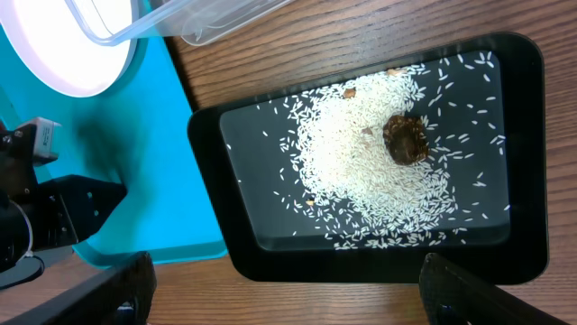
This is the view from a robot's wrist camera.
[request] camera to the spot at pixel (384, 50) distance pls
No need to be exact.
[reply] 9 inches
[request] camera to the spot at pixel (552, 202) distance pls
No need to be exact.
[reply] 9 inches
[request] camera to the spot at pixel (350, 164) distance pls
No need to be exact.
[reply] 11 inches
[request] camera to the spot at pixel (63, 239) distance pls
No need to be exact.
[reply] 11 inches
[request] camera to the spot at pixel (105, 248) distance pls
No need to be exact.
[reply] 17 inches
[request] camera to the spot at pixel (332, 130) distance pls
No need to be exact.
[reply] 11 inches
